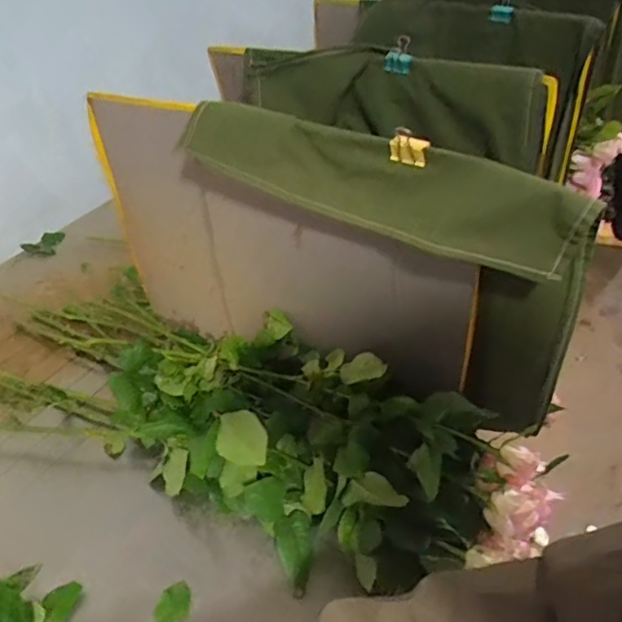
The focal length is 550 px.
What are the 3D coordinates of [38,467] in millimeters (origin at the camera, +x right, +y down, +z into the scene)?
(-366, 211, 739)

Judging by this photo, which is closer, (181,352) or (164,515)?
(164,515)

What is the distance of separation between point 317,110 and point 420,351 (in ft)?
1.20

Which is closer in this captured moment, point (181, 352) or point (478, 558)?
point (478, 558)

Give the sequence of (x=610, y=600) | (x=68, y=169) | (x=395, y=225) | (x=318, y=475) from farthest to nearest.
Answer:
(x=68, y=169)
(x=318, y=475)
(x=395, y=225)
(x=610, y=600)

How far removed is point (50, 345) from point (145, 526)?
1.388ft

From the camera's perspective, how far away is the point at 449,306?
23.26 inches

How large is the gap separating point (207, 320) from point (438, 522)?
1.459 ft

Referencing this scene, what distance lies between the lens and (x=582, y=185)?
3.396 ft

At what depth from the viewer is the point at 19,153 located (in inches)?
52.14

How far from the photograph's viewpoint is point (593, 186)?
105.0cm

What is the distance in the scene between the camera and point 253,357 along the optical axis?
2.321ft

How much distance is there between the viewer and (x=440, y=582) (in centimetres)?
37.7

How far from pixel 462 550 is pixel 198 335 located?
0.49 m

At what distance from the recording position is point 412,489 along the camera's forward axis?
0.58m

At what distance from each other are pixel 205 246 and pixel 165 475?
0.30m

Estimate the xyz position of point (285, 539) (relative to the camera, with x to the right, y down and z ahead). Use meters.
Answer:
(-0.028, 0.249, 0.603)

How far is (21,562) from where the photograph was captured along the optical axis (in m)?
0.62

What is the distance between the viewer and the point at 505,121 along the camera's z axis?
778 mm

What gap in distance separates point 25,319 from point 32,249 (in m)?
0.27

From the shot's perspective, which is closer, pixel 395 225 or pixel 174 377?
pixel 395 225

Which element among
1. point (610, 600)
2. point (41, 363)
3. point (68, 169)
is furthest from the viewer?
point (68, 169)

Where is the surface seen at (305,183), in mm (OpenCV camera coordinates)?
(-6, -129, 559)
